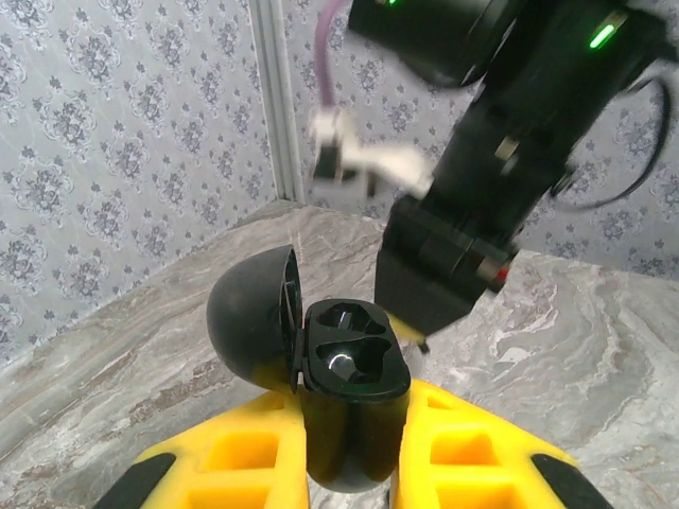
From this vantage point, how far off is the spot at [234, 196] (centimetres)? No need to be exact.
77 centimetres.
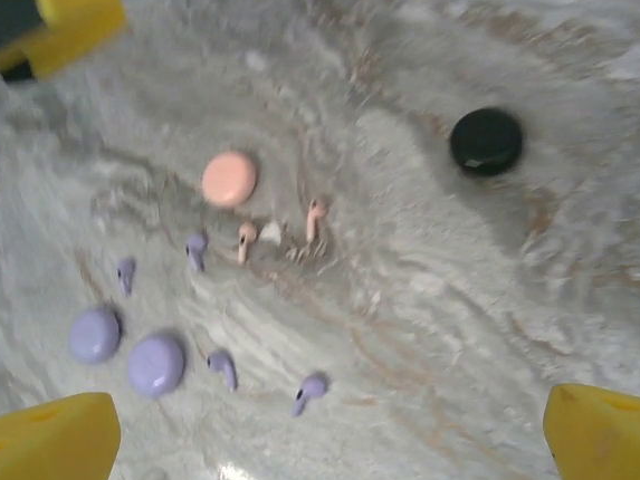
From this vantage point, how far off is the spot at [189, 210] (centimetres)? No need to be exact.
40 centimetres.
